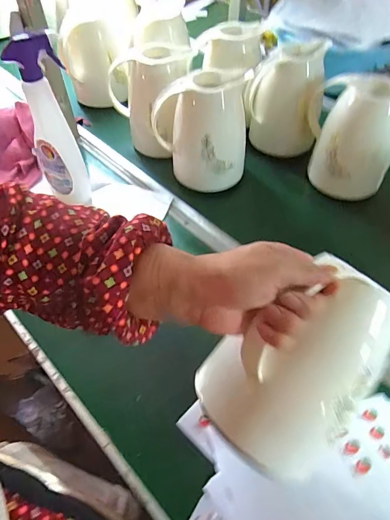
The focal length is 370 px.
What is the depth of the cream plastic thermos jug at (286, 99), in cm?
77.2
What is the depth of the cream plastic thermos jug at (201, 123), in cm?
71.4
